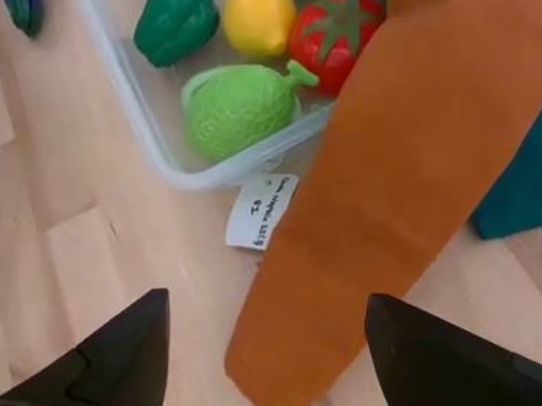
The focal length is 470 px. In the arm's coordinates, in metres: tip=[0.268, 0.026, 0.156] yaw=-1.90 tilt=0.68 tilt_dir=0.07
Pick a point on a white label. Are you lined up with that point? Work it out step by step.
White label: at (266, 193)
Where the gripper would land if lowered straight down: (318, 335)
Error right in the picture ≈ -0.028 m
Error up in the picture ≈ 0.081 m
Picture right, in the arm's axes = (cos(yaw), sin(yaw)) = (cos(-1.90), sin(-1.90)) = (-0.323, -0.946)
Picture up, in the arm's axes = (-sin(yaw), cos(yaw)) = (0.946, -0.323)
Move = error right * picture right + error up * picture up = -0.028 * (-0.323, -0.946) + 0.081 * (0.946, -0.323) = (0.086, 0.000) m
New position = tip + move = (0.268, 0.026) + (0.086, 0.000) = (0.354, 0.026) m
Length of the move = sqrt(0.086^2 + 0.000^2) = 0.086 m
Lined up (within 0.02 m)? 0.086 >= 0.02, so no
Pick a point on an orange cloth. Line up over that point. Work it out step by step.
Orange cloth: at (463, 61)
Where the gripper would land if lowered straight down: (318, 335)
Error right in the picture ≈ 0.068 m
Error up in the picture ≈ 0.106 m
Picture right, in the arm's axes = (cos(yaw), sin(yaw)) = (cos(-1.90), sin(-1.90)) = (-0.323, -0.946)
Picture up, in the arm's axes = (-sin(yaw), cos(yaw)) = (0.946, -0.323)
Move = error right * picture right + error up * picture up = 0.068 * (-0.323, -0.946) + 0.106 * (0.946, -0.323) = (0.078, -0.099) m
New position = tip + move = (0.268, 0.026) + (0.078, -0.099) = (0.346, -0.073) m
Length of the move = sqrt(0.078^2 + (-0.099)^2) = 0.126 m
Lined up to begin with (within 0.02 m)? 0.126 >= 0.02, so no
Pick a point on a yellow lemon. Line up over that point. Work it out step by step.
Yellow lemon: at (259, 10)
Where the gripper would land if lowered straight down: (318, 335)
Error right in the picture ≈ -0.021 m
Error up in the picture ≈ 0.176 m
Picture right, in the arm's axes = (cos(yaw), sin(yaw)) = (cos(-1.90), sin(-1.90)) = (-0.323, -0.946)
Picture up, in the arm's axes = (-sin(yaw), cos(yaw)) = (0.946, -0.323)
Move = error right * picture right + error up * picture up = -0.021 * (-0.323, -0.946) + 0.176 * (0.946, -0.323) = (0.173, -0.037) m
New position = tip + move = (0.268, 0.026) + (0.173, -0.037) = (0.441, -0.011) m
Length of the move = sqrt(0.173^2 + (-0.037)^2) = 0.177 m
Lined up to begin with (within 0.02 m)? 0.177 >= 0.02, so no
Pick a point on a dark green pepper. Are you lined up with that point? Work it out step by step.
Dark green pepper: at (180, 19)
Where the gripper would land if lowered straight down: (318, 335)
Error right in the picture ≈ -0.070 m
Error up in the picture ≈ 0.182 m
Picture right, in the arm's axes = (cos(yaw), sin(yaw)) = (cos(-1.90), sin(-1.90)) = (-0.323, -0.946)
Picture up, in the arm's axes = (-sin(yaw), cos(yaw)) = (0.946, -0.323)
Move = error right * picture right + error up * picture up = -0.070 * (-0.323, -0.946) + 0.182 * (0.946, -0.323) = (0.195, 0.007) m
New position = tip + move = (0.268, 0.026) + (0.195, 0.007) = (0.463, 0.033) m
Length of the move = sqrt(0.195^2 + 0.007^2) = 0.195 m
Lined up (within 0.02 m)? 0.195 >= 0.02, so no
